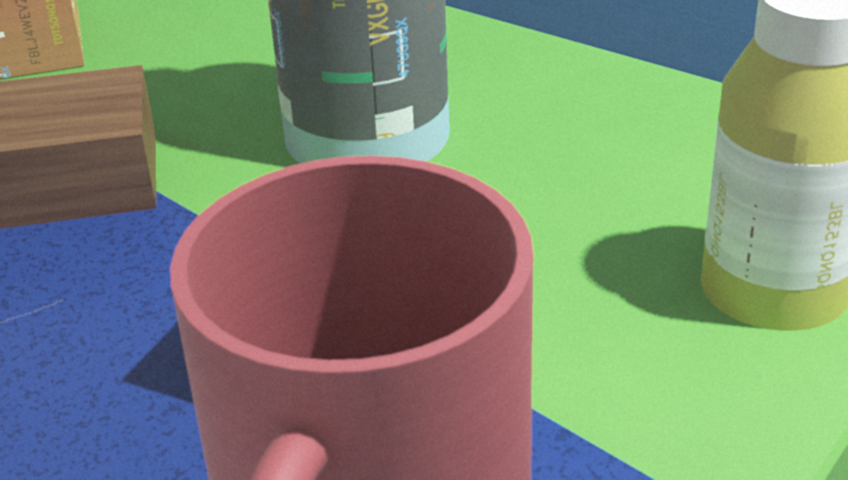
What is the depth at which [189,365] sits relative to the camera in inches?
9.39

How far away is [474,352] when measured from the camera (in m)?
0.222

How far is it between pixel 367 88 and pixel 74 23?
150mm

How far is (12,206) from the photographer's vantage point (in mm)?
420

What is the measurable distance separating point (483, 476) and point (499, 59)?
292 millimetres

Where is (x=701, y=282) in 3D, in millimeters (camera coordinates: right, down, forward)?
(84, 13, 387)

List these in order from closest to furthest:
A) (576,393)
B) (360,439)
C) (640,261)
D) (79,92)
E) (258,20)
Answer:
(360,439) < (576,393) < (640,261) < (79,92) < (258,20)

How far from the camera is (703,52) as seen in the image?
0.658 meters

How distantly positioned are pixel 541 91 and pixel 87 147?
6.75 inches

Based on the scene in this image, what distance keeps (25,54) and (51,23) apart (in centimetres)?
1.7

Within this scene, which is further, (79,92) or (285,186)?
(79,92)

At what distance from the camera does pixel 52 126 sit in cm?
42.0

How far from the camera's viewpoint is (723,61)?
65.3 centimetres

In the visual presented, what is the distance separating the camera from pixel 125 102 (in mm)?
431

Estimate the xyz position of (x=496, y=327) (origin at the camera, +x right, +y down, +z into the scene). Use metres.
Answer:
(0.013, 0.015, 0.224)

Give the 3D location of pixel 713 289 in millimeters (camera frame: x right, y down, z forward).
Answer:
(85, 14, 376)

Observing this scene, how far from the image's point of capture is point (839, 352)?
35.9cm

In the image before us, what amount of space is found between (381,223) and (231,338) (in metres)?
0.062

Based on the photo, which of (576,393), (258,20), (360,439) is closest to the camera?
(360,439)

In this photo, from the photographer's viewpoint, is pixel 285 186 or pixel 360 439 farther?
pixel 285 186

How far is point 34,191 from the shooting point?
1.373ft

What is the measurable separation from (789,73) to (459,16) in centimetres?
23.2
